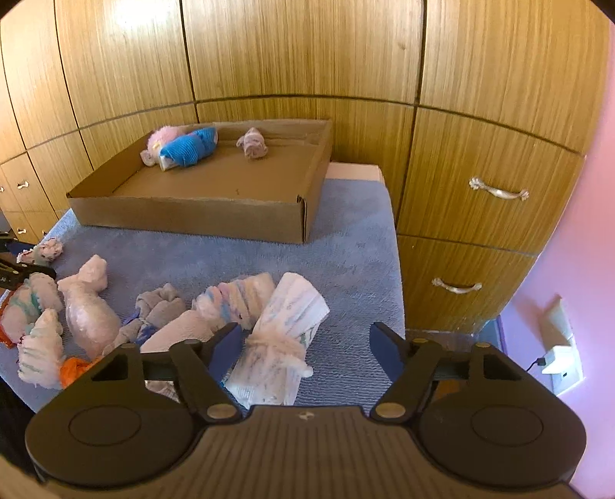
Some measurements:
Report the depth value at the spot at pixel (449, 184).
429 mm.
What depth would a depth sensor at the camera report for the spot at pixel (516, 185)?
388 mm.
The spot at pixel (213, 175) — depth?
381 mm.
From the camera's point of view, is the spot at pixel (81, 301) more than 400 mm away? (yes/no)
No.
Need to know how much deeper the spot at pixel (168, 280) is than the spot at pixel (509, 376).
205 mm.
